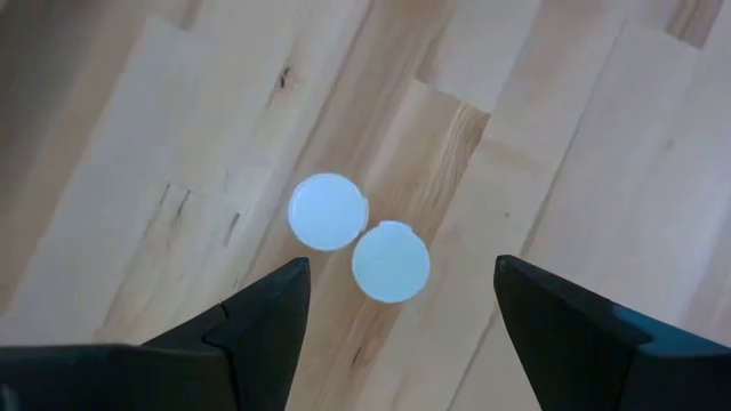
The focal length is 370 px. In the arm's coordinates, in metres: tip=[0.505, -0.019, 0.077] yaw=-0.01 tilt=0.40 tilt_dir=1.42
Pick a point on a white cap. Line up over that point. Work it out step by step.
White cap: pixel (392, 252)
Spot straight below the gripper: (396, 267)
Gap right in the image ≈ -0.001 m
Gap up in the image ≈ 0.005 m
Image right, in the arm's axes = (cos(yaw), sin(yaw)) = (cos(-0.01), sin(-0.01)) = (1.000, -0.010)
Image up, in the arm's axes = (-sin(yaw), cos(yaw)) = (0.010, 1.000)
Move = gap right × image right + gap up × image up = -0.001 × (1.000, -0.010) + 0.005 × (0.010, 1.000) = (-0.001, 0.005) m
Goal = tip + move = (0.505, -0.019) + (-0.001, 0.005) = (0.504, -0.014) m
Distance to move = √((-0.001)² + 0.005²) = 0.005 m
Lined up already (within 0.02 m)? 0.005 < 0.02, so yes
